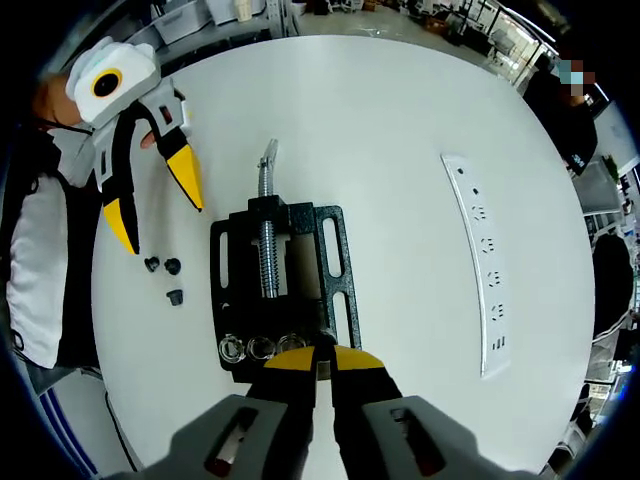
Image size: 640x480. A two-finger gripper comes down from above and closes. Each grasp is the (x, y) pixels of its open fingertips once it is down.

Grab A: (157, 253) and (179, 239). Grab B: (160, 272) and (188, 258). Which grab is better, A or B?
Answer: B

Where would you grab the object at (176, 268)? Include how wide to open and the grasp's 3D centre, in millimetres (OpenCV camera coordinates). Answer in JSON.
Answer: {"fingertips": [[173, 250], [173, 283]], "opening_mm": 37, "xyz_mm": [-167, 20, 194]}

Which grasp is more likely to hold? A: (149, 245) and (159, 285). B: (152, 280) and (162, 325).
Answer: A

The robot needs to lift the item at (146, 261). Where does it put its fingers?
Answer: [[151, 251], [155, 279]]

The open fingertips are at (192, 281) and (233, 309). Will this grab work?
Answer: No

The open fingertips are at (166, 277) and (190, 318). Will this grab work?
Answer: Yes

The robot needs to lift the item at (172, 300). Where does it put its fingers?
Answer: [[162, 282], [194, 311]]

